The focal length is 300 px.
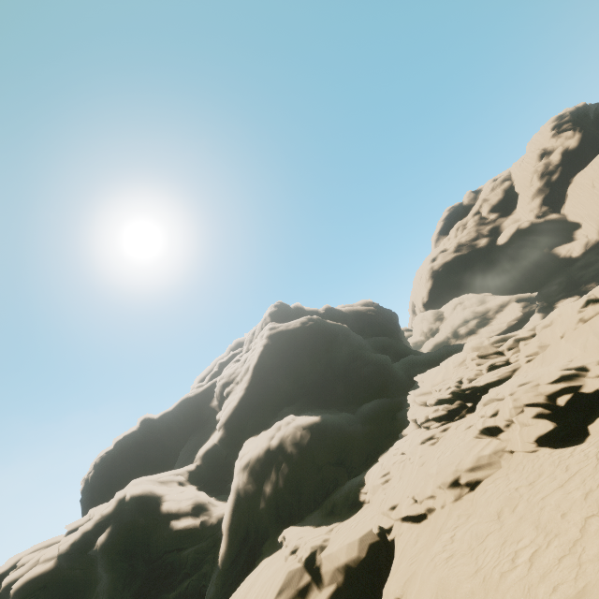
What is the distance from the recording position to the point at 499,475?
420 inches

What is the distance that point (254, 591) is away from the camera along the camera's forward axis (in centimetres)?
1600

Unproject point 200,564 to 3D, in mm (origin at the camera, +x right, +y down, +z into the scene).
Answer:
(-7897, 21221, 23953)

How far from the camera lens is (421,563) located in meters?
8.43

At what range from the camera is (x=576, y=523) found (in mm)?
5988

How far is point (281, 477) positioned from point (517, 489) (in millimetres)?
17029

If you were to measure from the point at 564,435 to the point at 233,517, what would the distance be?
21842 millimetres

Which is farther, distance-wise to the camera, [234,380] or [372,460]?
[234,380]

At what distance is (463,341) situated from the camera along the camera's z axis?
78750 millimetres

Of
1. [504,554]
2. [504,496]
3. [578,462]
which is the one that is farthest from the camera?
[504,496]

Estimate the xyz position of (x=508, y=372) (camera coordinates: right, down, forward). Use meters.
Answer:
(11.69, 4.11, 16.73)

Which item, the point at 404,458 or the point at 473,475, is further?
the point at 404,458

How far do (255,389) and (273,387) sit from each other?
7.71ft

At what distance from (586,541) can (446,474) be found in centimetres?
697

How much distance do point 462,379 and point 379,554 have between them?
10.5 m

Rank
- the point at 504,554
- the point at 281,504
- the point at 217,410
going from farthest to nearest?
the point at 217,410, the point at 281,504, the point at 504,554

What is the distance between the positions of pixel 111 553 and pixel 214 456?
489 inches

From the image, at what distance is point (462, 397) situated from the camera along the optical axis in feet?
59.2

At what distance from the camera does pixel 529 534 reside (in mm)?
6645

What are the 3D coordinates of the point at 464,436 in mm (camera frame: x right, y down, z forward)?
(8067, 6696, 14625)

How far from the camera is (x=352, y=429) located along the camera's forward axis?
1062 inches

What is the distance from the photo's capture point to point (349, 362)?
138 ft

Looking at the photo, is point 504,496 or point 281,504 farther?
point 281,504
